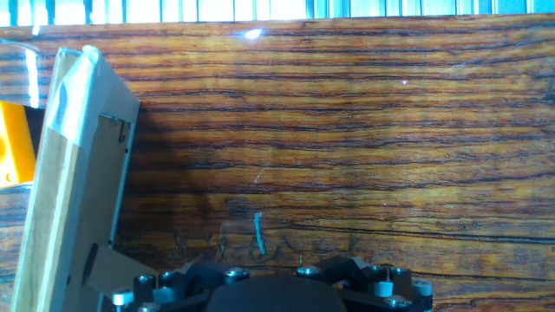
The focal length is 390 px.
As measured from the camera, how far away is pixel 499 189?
418mm

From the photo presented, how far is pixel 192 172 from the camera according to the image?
1.357 feet

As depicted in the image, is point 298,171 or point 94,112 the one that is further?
point 298,171

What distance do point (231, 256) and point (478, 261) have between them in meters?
0.26

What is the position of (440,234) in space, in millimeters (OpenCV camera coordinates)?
(169, 87, 417)

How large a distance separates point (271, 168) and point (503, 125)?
0.25 meters

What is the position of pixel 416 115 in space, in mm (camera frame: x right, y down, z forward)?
(145, -39, 418)

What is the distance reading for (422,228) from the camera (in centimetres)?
41.6

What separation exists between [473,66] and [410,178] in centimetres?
13.8

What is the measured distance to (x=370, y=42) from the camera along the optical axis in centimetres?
41.8

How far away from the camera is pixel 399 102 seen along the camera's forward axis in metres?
0.42

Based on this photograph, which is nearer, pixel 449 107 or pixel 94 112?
pixel 94 112

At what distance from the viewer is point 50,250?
6.58 inches

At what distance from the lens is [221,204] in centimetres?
41.4

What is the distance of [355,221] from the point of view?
41.5 cm

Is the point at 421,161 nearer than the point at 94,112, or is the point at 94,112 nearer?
the point at 94,112

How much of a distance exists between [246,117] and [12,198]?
258mm

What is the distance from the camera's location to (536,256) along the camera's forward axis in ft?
1.36

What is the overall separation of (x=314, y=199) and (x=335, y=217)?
0.03 m

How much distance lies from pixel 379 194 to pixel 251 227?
0.458 ft

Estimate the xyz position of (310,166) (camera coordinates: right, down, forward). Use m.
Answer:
(0.032, 0.015, 0.415)
